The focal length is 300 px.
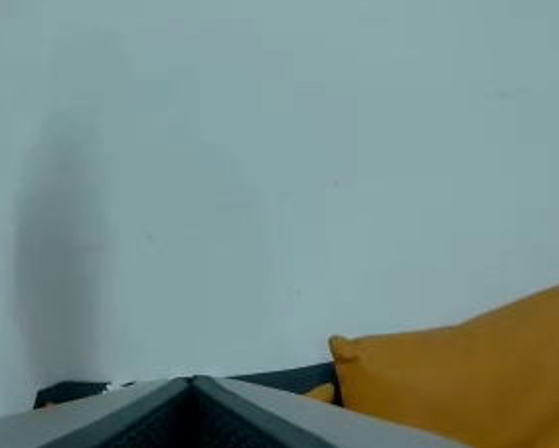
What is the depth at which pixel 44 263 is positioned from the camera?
487 mm

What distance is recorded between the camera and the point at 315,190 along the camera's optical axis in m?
0.483

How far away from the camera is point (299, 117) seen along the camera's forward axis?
0.476m

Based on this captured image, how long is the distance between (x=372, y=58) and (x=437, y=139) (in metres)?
0.167

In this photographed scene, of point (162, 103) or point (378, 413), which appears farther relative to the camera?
point (162, 103)

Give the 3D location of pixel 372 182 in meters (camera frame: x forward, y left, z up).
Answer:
(0.482, -0.148, 0.065)

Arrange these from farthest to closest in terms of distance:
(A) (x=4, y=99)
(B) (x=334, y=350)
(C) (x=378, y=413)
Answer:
(A) (x=4, y=99)
(B) (x=334, y=350)
(C) (x=378, y=413)

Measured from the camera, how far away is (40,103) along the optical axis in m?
0.466

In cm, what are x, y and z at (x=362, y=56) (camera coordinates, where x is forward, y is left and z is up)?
(47.2, -14.7, 27.5)

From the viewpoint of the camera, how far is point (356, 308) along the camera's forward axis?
49.1cm

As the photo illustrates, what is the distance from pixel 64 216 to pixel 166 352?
33.7cm

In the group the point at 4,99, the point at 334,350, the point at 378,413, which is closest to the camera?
the point at 378,413

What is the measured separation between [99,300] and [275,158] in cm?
42.2

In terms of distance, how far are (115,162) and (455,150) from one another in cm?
58.4

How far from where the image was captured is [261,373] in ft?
1.613

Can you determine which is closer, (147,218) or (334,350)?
(334,350)

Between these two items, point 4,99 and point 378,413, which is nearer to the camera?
point 378,413

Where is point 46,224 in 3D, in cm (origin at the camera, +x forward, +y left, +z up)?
(48.2, 46.5, 0.3)

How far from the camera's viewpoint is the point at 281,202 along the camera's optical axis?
0.484 metres

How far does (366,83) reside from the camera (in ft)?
1.555

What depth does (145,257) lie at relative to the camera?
48.7cm

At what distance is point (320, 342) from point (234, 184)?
302mm

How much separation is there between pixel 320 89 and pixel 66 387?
0.774m
